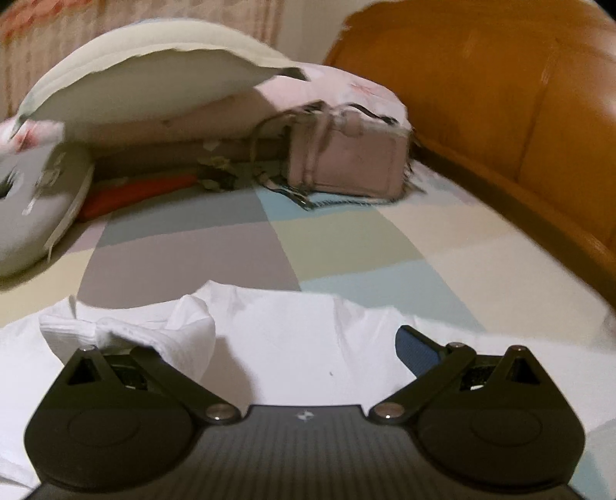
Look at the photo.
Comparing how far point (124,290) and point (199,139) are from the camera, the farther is point (199,139).
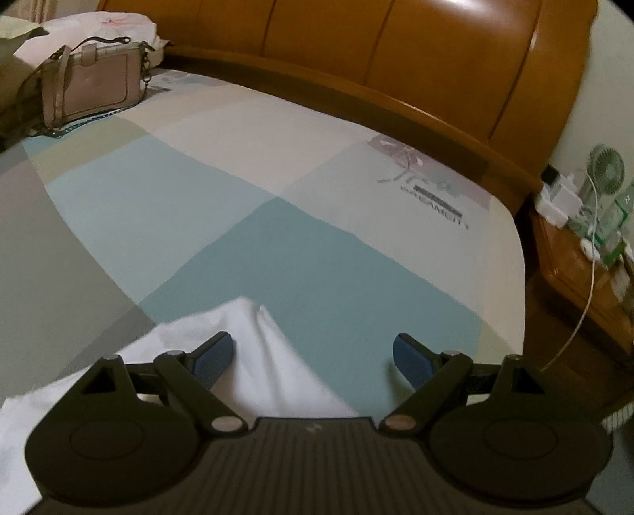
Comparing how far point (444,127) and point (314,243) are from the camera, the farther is point (444,127).
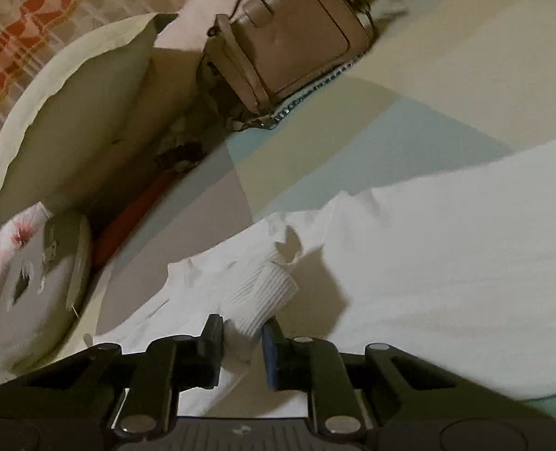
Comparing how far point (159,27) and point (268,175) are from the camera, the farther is point (159,27).
